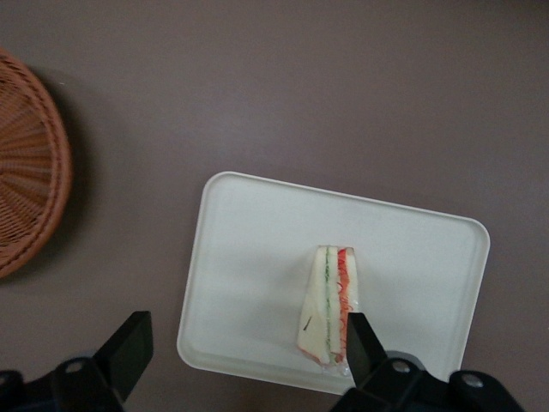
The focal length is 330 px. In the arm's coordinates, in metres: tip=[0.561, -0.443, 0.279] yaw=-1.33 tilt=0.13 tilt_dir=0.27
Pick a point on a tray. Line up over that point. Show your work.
Tray: at (257, 249)
Going straight down, the gripper lands at: (267, 242)
Gap right in the picture ≈ -0.014 m
Gap up in the picture ≈ -0.009 m
Picture right, in the arm's axes = (cos(yaw), sin(yaw)) = (cos(-1.33), sin(-1.33)) = (0.238, -0.971)
Picture up, in the arm's axes = (-sin(yaw), cos(yaw)) = (0.971, 0.238)
Move = gap right × picture right + gap up × picture up = -0.014 × (0.238, -0.971) + (-0.009) × (0.971, 0.238) = (-0.012, 0.011) m
New position = tip + move = (0.561, -0.443) + (-0.012, 0.011) = (0.549, -0.432) m
Length of the move = √((-0.012)² + 0.011²) = 0.016 m
Already lined up (within 0.02 m)? 0.016 < 0.02, so yes
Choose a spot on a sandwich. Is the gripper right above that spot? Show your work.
Sandwich: at (328, 300)
Going straight down, the gripper lands at: (267, 242)
Gap right in the picture ≈ 0.074 m
Gap up in the picture ≈ -0.069 m
Picture right, in the arm's axes = (cos(yaw), sin(yaw)) = (cos(-1.33), sin(-1.33)) = (0.238, -0.971)
Picture up, in the arm's axes = (-sin(yaw), cos(yaw)) = (0.971, 0.238)
Move = gap right × picture right + gap up × picture up = 0.074 × (0.238, -0.971) + (-0.069) × (0.971, 0.238) = (-0.049, -0.088) m
New position = tip + move = (0.561, -0.443) + (-0.049, -0.088) = (0.512, -0.531) m
Length of the move = √((-0.049)² + (-0.088)²) = 0.101 m
Lined up (within 0.02 m)? 0.101 ≥ 0.02, so no
